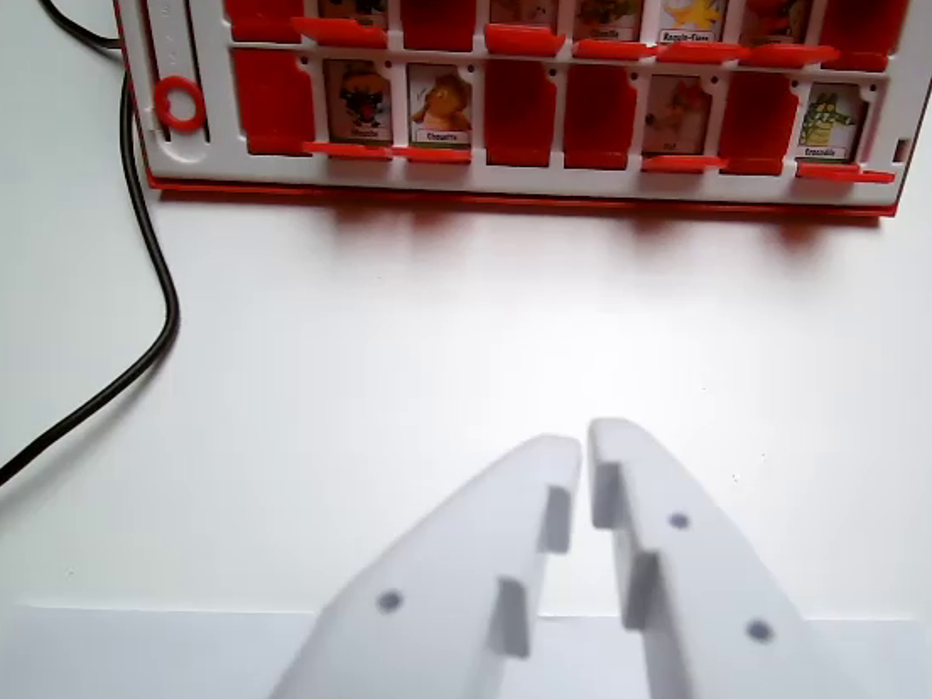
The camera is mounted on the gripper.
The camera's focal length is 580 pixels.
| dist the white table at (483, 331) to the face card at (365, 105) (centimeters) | 10 |
